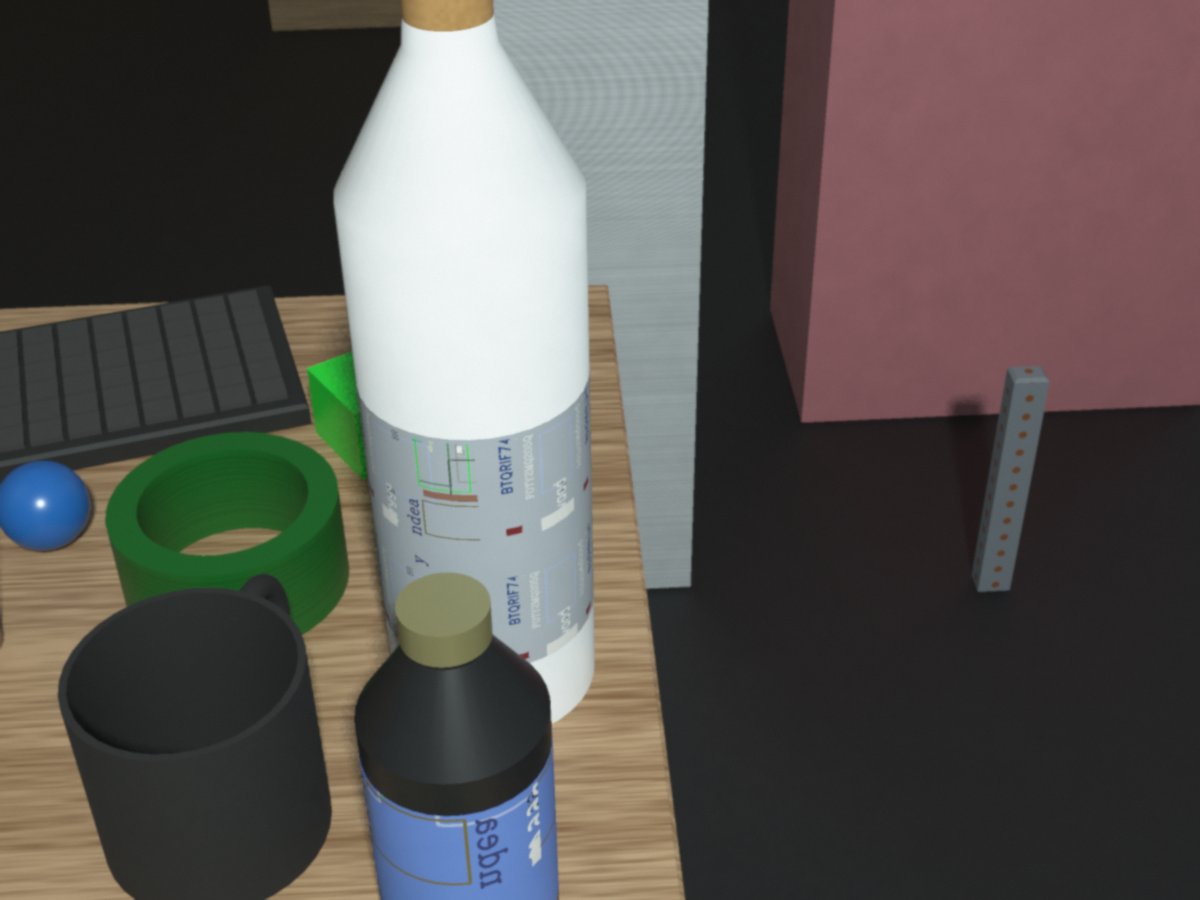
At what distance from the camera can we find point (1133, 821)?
1748 millimetres

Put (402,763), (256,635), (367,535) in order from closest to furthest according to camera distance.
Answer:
(402,763) → (256,635) → (367,535)

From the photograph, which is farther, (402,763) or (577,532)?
(577,532)

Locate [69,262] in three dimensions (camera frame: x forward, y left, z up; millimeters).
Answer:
(2751, 916, 324)

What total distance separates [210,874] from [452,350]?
0.21m

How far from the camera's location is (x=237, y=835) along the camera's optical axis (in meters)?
0.57

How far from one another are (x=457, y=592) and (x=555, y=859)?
12.1 centimetres

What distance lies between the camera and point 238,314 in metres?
0.90

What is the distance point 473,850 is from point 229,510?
296 mm

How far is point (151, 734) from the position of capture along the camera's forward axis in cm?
63.8

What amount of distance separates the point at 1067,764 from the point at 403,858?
143.3cm

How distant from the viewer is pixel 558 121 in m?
1.66

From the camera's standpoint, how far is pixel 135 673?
61.8 cm

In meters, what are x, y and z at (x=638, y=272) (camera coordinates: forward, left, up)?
(1.773, -0.043, 0.198)

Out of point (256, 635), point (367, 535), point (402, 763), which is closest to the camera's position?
point (402, 763)

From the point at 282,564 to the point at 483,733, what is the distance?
21.0 centimetres

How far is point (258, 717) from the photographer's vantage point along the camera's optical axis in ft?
2.13

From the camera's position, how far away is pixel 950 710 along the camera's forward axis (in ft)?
6.18

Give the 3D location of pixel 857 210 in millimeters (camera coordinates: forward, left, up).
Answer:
(2138, -346, 322)

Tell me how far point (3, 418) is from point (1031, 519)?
161.9 centimetres

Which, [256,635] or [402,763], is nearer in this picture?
[402,763]

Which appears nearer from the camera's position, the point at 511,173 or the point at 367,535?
the point at 511,173

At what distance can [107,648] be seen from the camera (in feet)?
1.97
